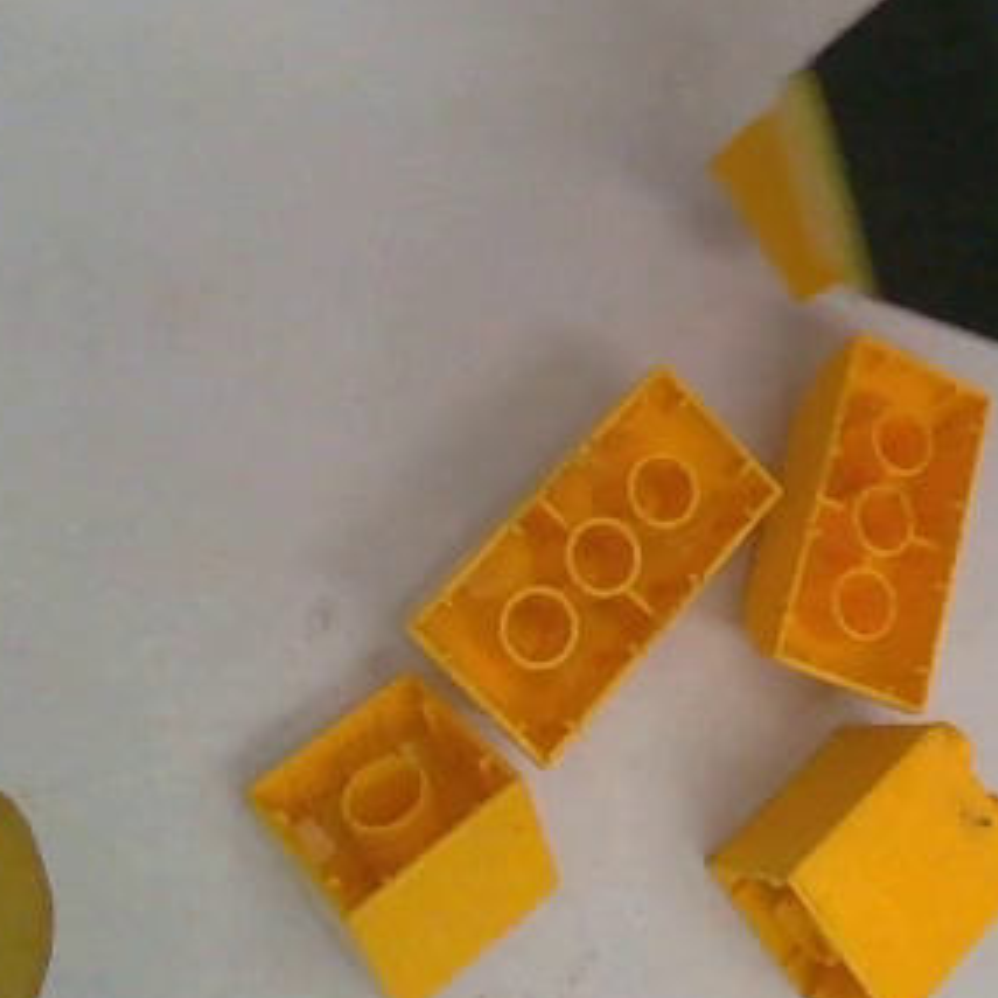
Give me the width of the yellow lego at (880,866), please. In mm, please. Answer in a sentence. I'd say 48mm.
distance camera the yellow lego at (880,866)
In mm, please. Answer in a sentence. It's 223mm away.
